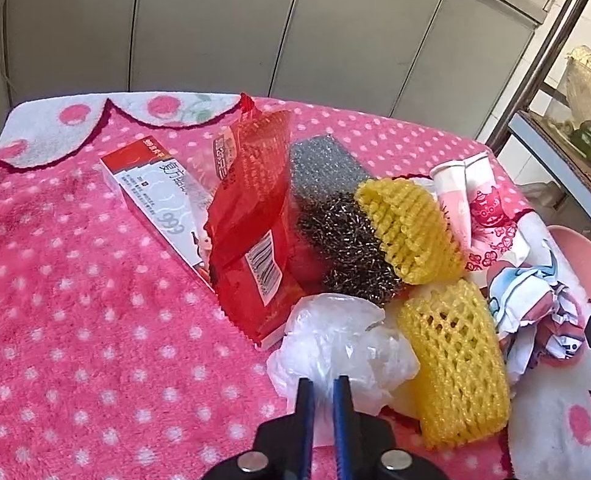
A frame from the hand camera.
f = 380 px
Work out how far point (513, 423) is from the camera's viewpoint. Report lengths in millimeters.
171 mm.

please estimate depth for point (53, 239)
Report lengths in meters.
0.191 m.

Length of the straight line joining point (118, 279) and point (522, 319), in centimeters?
20.2 cm.

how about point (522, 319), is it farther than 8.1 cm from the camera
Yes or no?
Yes.

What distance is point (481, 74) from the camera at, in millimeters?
1052 mm.

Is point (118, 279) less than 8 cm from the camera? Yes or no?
No.

